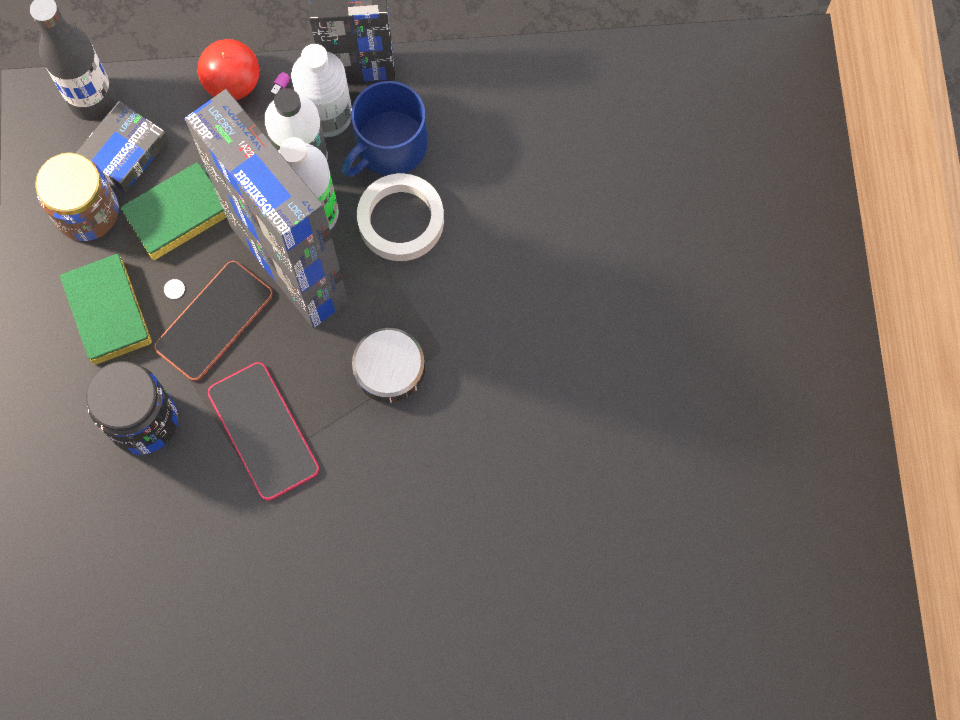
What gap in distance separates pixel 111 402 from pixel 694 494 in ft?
2.215

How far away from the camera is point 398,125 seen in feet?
6.477

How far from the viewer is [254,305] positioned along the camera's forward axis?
6.244ft

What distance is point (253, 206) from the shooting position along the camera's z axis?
163.3 cm

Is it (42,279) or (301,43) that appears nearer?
(42,279)

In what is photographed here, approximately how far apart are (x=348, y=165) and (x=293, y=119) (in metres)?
0.100

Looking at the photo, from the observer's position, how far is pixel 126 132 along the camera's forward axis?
194.4 centimetres

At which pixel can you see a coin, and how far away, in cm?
(174,289), 191.5 cm

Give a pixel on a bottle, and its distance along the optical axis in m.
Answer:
(324, 87), 1.860 m

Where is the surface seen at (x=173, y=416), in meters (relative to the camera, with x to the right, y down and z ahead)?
(-0.357, 0.066, 1.841)

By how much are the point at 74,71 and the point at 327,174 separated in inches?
12.92

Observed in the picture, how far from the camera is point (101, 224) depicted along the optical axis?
6.254ft

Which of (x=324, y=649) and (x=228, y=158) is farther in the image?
(x=324, y=649)

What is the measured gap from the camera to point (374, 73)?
1975 millimetres

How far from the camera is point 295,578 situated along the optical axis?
1.821 metres

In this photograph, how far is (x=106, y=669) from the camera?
1.792 m

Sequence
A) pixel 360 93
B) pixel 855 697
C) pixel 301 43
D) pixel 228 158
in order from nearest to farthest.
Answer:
pixel 228 158, pixel 855 697, pixel 360 93, pixel 301 43

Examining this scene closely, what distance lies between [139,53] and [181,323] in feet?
3.693

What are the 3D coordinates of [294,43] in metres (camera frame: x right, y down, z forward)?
(-0.337, -0.575, 2.871)
